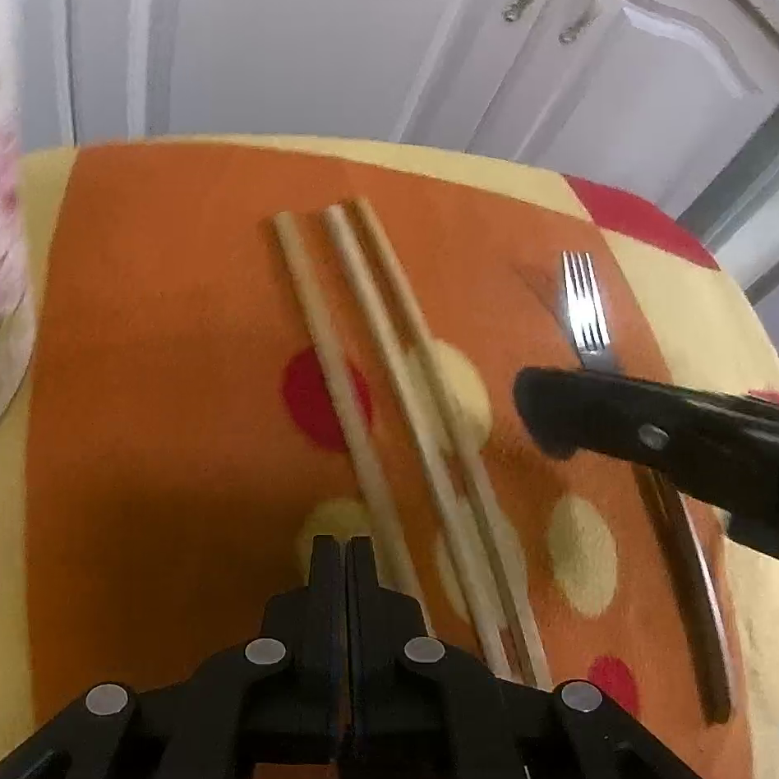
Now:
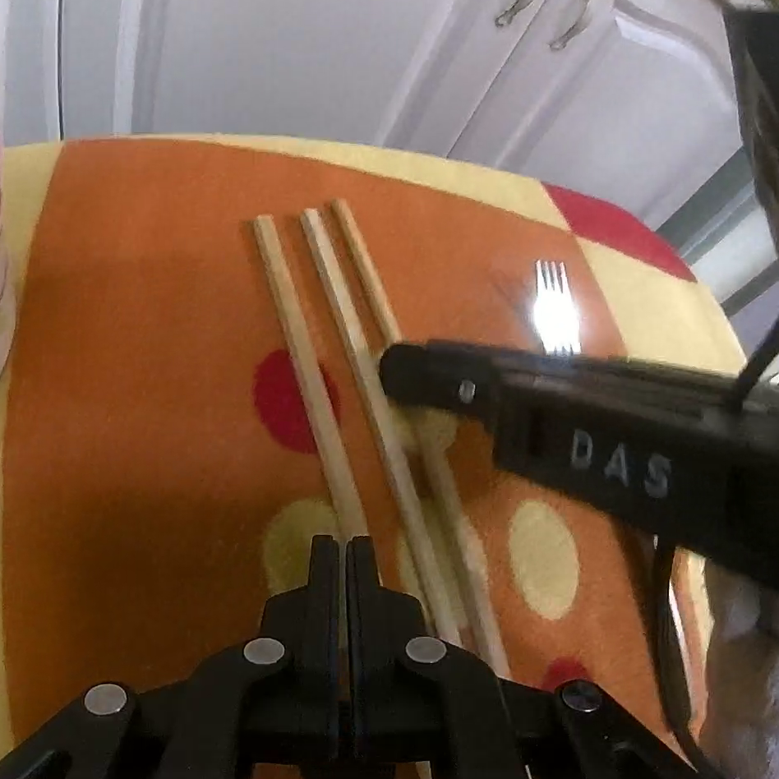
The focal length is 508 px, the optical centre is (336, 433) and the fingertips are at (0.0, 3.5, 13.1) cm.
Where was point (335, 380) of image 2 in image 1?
[366, 378]
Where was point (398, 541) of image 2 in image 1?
[436, 540]
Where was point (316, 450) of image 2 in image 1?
[347, 449]
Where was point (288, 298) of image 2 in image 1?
[314, 297]
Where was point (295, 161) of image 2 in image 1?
[315, 159]
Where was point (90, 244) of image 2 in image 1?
[110, 249]
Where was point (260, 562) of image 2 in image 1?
[294, 561]
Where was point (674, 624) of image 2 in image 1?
[713, 618]
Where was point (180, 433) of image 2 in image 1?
[207, 435]
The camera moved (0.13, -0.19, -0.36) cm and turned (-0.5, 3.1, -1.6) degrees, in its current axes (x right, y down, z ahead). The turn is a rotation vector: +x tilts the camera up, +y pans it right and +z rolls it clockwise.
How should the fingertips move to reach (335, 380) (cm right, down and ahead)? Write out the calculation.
In image 1: (366, 378)
Lens distortion: small
With the camera's turn undone = (366, 378) rotated by (0.5, -3.1, 1.6) degrees = (340, 374)
Disparity in y = 374 - 380 = -6 px, too small to triangulate
Depth ≈ 16.3 cm
Right of the camera = (x - centre x) × depth / focal length = (335 - 336) × 16.3 / 508 = 0.0 cm
Down from the camera = (y - centre y) × depth / focal length = (380 - 433) × 16.3 / 508 = -1.7 cm
From the fingertips = (right, down, depth) - fingertips = (0.0, -1.7, 16.3) - (0.0, 3.5, 13.1) = (0.0, -5.2, 3.2) cm
If I closed now, would that point be between the fingertips? no
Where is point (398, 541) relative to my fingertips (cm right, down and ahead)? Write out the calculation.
In image 1: (436, 540)
Lens distortion: small
With the camera's turn undone = (436, 540) rotated by (0.5, -3.1, 1.6) degrees = (405, 537)
Disparity in x = 405 - 398 = 7 px, too small to triangulate
Depth ≈ 14.8 cm
Right of the camera = (x - centre x) × depth / focal length = (398 - 336) × 14.8 / 508 = 1.8 cm
Down from the camera = (y - centre y) × depth / focal length = (541 - 433) × 14.8 / 508 = 3.1 cm
From the fingertips = (right, down, depth) - fingertips = (1.8, 3.1, 14.8) - (0.0, 3.5, 13.1) = (1.8, -0.4, 1.7) cm
If I closed now, would that point be between the fingertips? no
